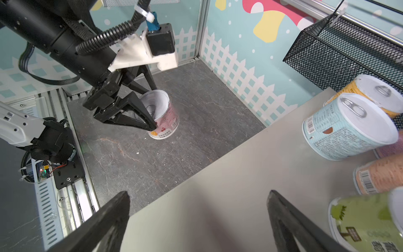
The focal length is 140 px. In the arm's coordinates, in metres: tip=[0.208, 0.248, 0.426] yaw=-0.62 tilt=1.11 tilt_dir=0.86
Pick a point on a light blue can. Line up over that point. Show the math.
Light blue can: pixel (349, 126)
Going straight down, the gripper lands at: (185, 212)
Error right in the image ~ 0.192 m
Error up in the image ~ 0.081 m
Image right, in the arm's axes = (cos(yaw), sin(yaw)) = (cos(-0.62), sin(-0.62)) = (0.814, -0.581)
Image up, in the arm's axes = (-sin(yaw), cos(yaw)) = (0.581, 0.814)
Move = error right * image right + error up * image up = 0.192 * (0.814, -0.581) + 0.081 * (0.581, 0.814) = (0.203, -0.046) m
Target = tip + move = (0.208, 0.248) + (0.203, -0.046) = (0.411, 0.202) m
Distance to move = sqrt(0.203**2 + (-0.046)**2) = 0.208 m
Lined up already (within 0.02 m)? 0.208 >= 0.02, so no
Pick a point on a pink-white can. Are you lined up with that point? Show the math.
Pink-white can: pixel (164, 115)
Going straight down, the gripper lands at: (185, 212)
Error right in the image ~ -0.041 m
Error up in the image ~ 0.143 m
Image right, in the arm's axes = (cos(yaw), sin(yaw)) = (cos(-0.62), sin(-0.62)) = (0.814, -0.581)
Image up, in the arm's axes = (-sin(yaw), cos(yaw)) = (0.581, 0.814)
Move = error right * image right + error up * image up = -0.041 * (0.814, -0.581) + 0.143 * (0.581, 0.814) = (0.050, 0.140) m
Target = tip + move = (0.208, 0.248) + (0.050, 0.140) = (0.258, 0.388) m
Distance to move = sqrt(0.050**2 + 0.140**2) = 0.149 m
Lined up (within 0.02 m)? 0.149 >= 0.02, so no
